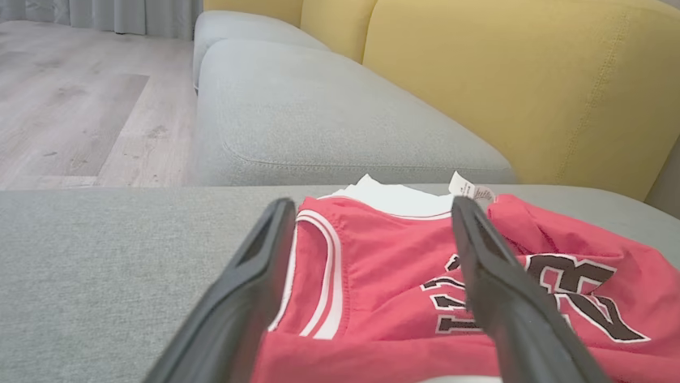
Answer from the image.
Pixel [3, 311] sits 21.8 cm from the camera.
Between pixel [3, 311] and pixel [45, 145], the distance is 124.3 cm.
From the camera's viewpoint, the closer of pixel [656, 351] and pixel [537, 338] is pixel [537, 338].
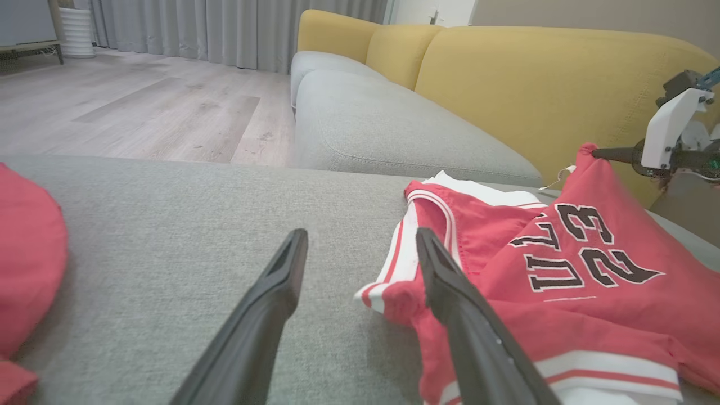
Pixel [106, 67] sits 197.1 cm from the camera.
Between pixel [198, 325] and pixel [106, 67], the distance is 284.9 cm.
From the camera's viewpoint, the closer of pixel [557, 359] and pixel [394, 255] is pixel [557, 359].
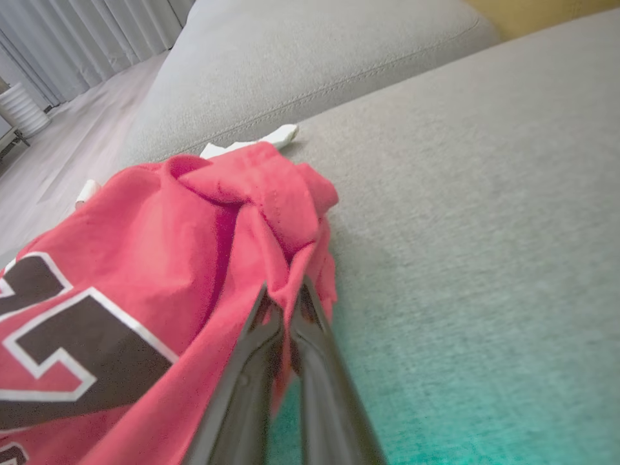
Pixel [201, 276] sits 10.9 cm from the camera.
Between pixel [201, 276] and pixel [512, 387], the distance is 10.1 cm.
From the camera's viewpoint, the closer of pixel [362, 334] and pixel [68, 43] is pixel [362, 334].
